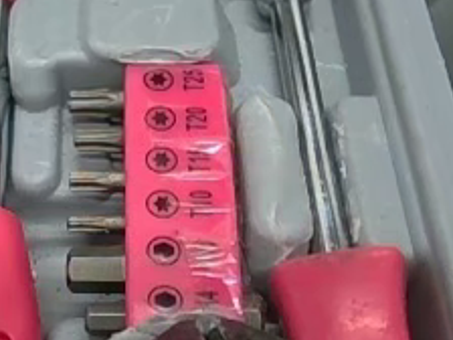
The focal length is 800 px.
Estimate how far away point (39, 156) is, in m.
0.12
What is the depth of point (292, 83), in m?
0.13
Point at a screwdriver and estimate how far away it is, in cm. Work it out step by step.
Pixel: (336, 296)
Edge pixels: (283, 321), (406, 288)
Apparent size = √((406 - 283)² + (321 - 288)²) = 127 px
Actual size ≈ 1.7 cm
Distance = focal length × actual size / apparent size = 800 × 1.7 / 127 = 10.7 cm
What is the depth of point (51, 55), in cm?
12.5
